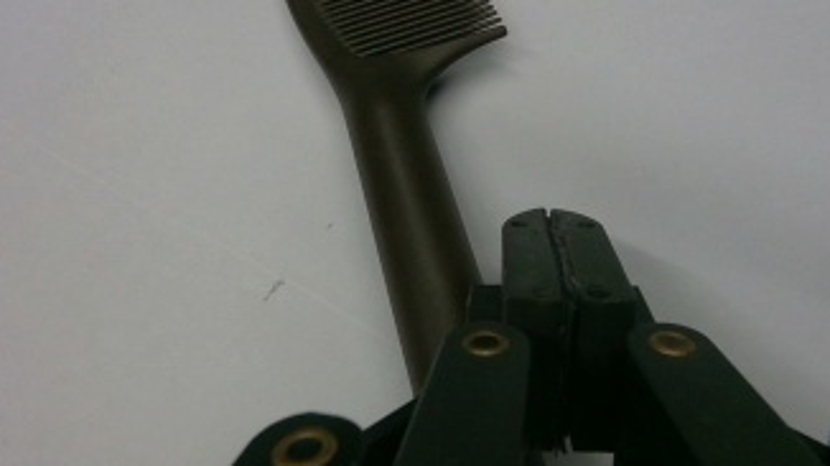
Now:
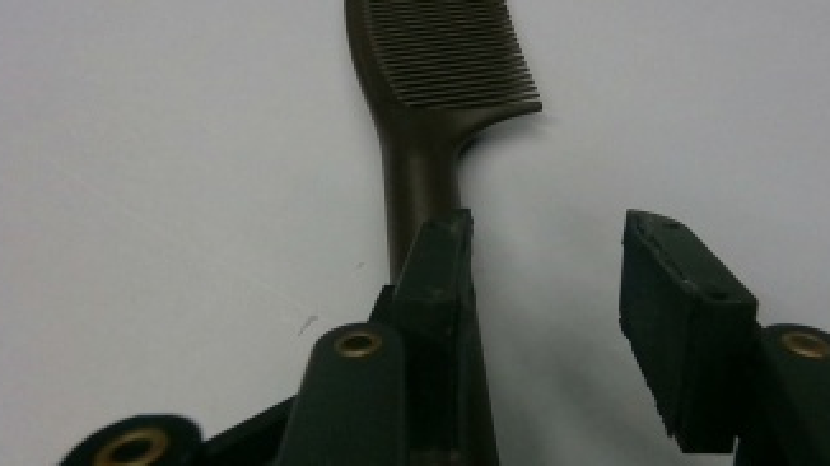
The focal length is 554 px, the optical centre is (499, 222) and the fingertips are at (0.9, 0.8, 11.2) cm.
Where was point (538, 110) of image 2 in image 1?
[503, 36]
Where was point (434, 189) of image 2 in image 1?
[407, 141]
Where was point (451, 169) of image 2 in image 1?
[422, 116]
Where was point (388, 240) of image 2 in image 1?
[365, 201]
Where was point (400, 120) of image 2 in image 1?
[357, 71]
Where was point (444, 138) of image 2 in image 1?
[407, 83]
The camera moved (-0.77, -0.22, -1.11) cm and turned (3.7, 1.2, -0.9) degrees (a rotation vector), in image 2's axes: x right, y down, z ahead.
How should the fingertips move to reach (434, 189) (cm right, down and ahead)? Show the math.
Same point in image 1: (407, 141)
Lens distortion: small
Without the rotation = (407, 141) rotated by (-3.7, -1.2, 0.9) degrees = (397, 176)
Shift in x = 397 - 434 = -37 px
Pixels from centre = 397 - 499 = -102 px
Depth = (focal length * move right - pixels from centre * move ahead) / shift = (554 * (-0.77) - (-102) * (-1.11)) / (-37) = (-426.58 - 113.22) / (-37) = -539.8 / (-37) = 14.6 cm
Right of the camera = (x - centre x) * depth / focal length = (434 - 499) * 14.6 / 554 = -1.7 cm
Down from the camera = (y - centre y) * depth / focal length = (189 - 222) * 14.6 / 554 = -0.9 cm
From the fingertips = (right, down, depth) - fingertips = (-1.7, -0.9, 14.6) - (0.9, 0.8, 11.2) = (-2.6, -1.7, 3.4) cm
Would the fingertips close on that exact spot? no
